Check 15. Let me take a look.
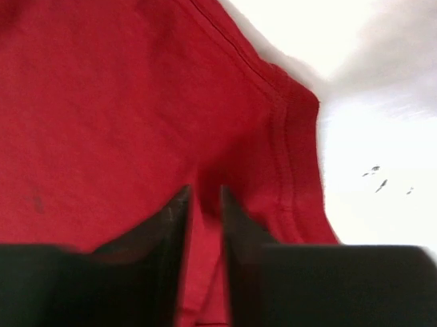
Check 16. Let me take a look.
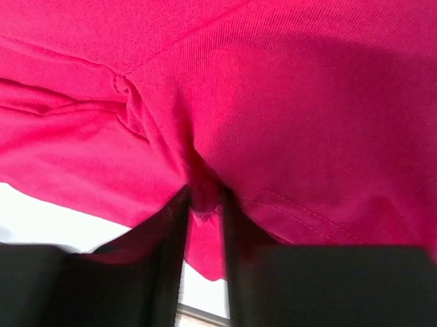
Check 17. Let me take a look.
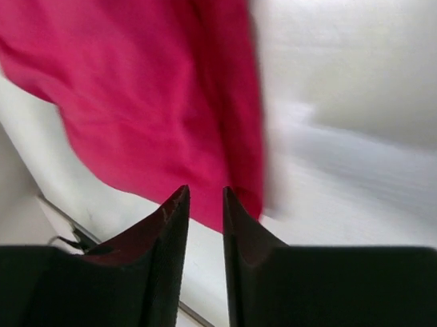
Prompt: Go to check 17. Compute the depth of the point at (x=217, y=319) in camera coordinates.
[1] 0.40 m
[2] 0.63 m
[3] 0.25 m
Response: [1]

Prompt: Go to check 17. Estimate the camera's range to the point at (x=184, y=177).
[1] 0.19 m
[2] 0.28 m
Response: [1]

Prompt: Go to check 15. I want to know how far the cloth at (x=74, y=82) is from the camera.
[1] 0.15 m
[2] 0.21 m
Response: [2]

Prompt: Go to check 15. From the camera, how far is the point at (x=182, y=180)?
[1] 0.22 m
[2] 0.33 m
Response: [1]

